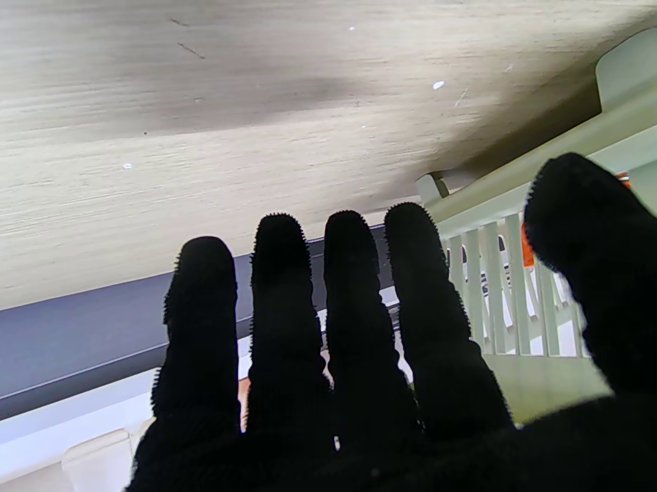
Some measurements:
Point <424, 92> or point <68, 265>, which one's closer? Use a full sentence. -> In this photo, of point <68, 265> and point <424, 92>, the one closer to the camera is point <424, 92>.
Estimate the camera's range to point <294, 138>. Answer in cm. Use a full sentence. -> Measured from the camera, point <294, 138> is 19.7 centimetres away.
Which one is less deep in the scene, point <44, 113> or point <128, 328>? Use a full sentence. -> Of point <44, 113> and point <128, 328>, the one in front from the camera's view is point <44, 113>.
Relative to the camera, is point <174, 159> farther off than point <180, 186>? -> No
Between point <44, 113> and point <180, 186>, how far is it (cm)? Use a full sentence. -> Point <180, 186> and point <44, 113> are 9.1 centimetres apart.
